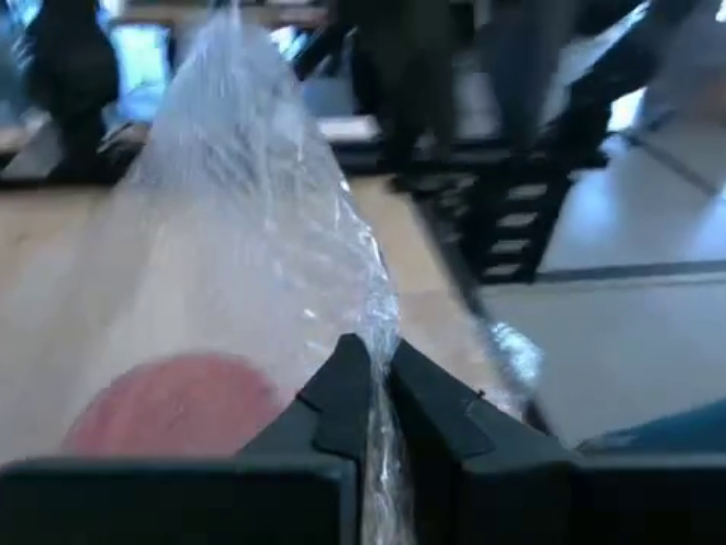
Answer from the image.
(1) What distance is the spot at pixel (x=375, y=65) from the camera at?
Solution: approximately 20.1 cm
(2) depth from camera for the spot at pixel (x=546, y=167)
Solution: approximately 63.3 cm
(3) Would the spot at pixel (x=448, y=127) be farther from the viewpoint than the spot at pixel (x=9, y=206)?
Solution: no
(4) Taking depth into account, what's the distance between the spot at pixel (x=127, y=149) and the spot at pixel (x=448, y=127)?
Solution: approximately 48.1 cm
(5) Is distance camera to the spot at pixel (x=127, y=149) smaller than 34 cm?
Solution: no
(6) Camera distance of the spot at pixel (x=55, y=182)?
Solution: approximately 52.3 cm
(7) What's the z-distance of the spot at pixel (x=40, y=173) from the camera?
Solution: approximately 51.1 cm
